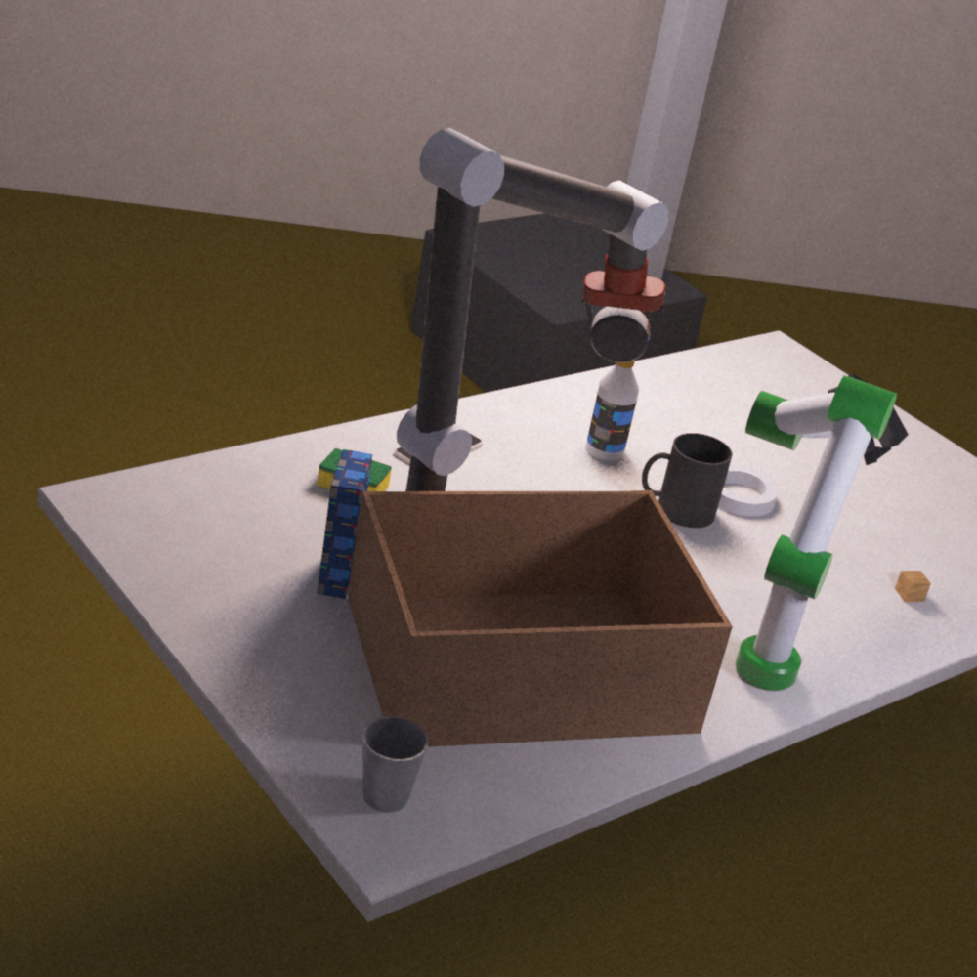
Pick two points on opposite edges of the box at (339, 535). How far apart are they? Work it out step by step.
Actual size ≈ 19.4 cm
Opposite edges: (329, 595), (355, 452)
Size in the image = √((355 − 329)² + (595 − 452)²) = 145 px
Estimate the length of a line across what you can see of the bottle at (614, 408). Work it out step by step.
Actual size ≈ 6.3 cm
Opposite edges: (594, 404), (633, 413)
Size in the image = √((633 − 594)² + (413 − 404)²) = 40 px
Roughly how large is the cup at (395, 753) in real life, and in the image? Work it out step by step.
Actual size ≈ 10.5 cm
Opposite edges: (395, 717), (395, 811)
Size in the image = 811 − 717 = 94 px
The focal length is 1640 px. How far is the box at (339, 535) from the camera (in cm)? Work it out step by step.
Distance from the camera = focal length × actual size ÷ size in the image = 1640 × 19.4 ÷ 145 = 219.4 cm
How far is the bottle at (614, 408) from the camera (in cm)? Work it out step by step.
Distance from the camera = focal length × actual size ÷ size in the image = 1640 × 6.3 ÷ 40 = 258.3 cm
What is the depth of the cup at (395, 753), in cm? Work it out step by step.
Distance from the camera = focal length × actual size ÷ size in the image = 1640 × 10.5 ÷ 94 = 183.2 cm
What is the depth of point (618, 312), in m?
2.349
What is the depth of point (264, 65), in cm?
469.5
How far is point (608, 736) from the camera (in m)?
2.033
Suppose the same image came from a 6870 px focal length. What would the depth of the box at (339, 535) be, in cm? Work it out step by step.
Distance from the camera = focal length × actual size ÷ size in the image = 6870 × 19.4 ÷ 145 = 919.2 cm
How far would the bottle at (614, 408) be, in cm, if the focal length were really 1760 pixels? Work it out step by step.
Distance from the camera = focal length × actual size ÷ size in the image = 1760 × 6.3 ÷ 40 = 277.2 cm
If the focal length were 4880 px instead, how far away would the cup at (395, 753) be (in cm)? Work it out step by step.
Distance from the camera = focal length × actual size ÷ size in the image = 4880 × 10.5 ÷ 94 = 545.1 cm
